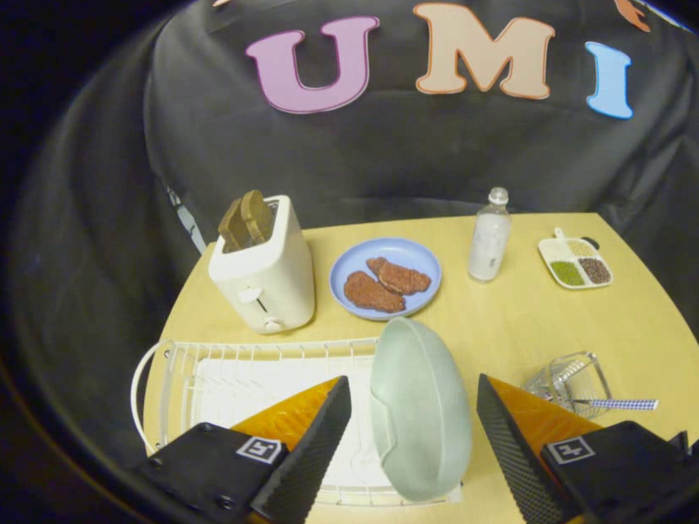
the spot at (x=457, y=353) camera depth: 36.8 cm
the spot at (x=366, y=291) depth from viewpoint: 48.2 cm
the spot at (x=543, y=185) depth estimate: 62.0 cm
proximity winner the spot at (x=562, y=150) vs the spot at (x=562, y=434): the spot at (x=562, y=434)
